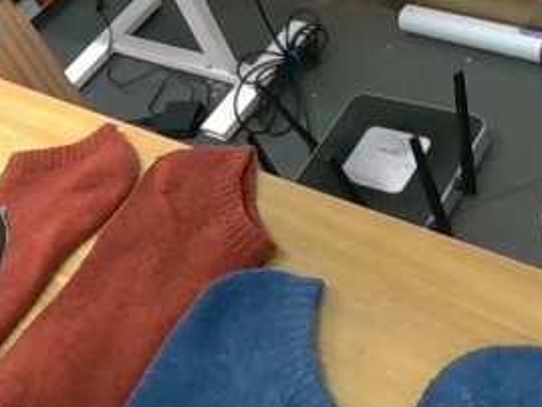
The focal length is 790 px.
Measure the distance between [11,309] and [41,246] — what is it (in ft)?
0.130

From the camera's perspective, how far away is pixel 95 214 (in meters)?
0.432

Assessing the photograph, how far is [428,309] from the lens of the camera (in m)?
0.326

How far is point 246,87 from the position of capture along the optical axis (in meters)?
1.336

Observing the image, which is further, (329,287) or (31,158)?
(31,158)

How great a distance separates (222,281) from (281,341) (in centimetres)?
4.6

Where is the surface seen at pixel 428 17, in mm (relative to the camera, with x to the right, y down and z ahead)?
(262, -314, 1322)

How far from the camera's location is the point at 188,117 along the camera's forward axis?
1374mm

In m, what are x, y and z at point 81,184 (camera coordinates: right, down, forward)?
(-0.110, -0.011, 0.448)

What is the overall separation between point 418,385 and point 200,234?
0.135 m

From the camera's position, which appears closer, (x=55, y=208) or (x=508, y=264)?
(x=508, y=264)

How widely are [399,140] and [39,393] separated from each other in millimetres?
865

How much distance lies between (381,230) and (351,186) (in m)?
0.782

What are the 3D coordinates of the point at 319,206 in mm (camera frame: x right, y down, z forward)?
(22, 1, 380)

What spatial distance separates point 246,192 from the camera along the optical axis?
400 millimetres

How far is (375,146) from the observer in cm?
116.1

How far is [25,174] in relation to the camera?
18.41 inches

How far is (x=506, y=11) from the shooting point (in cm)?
125.3

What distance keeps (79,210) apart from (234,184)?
0.316ft

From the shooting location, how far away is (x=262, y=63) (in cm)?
135.9
